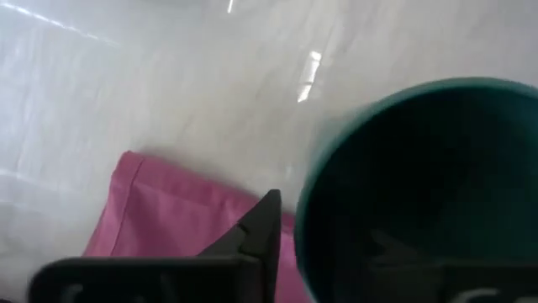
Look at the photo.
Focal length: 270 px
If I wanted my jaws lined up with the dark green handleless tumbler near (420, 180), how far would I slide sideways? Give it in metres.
0.065 m right

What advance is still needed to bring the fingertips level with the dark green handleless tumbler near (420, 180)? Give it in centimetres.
2.7 cm

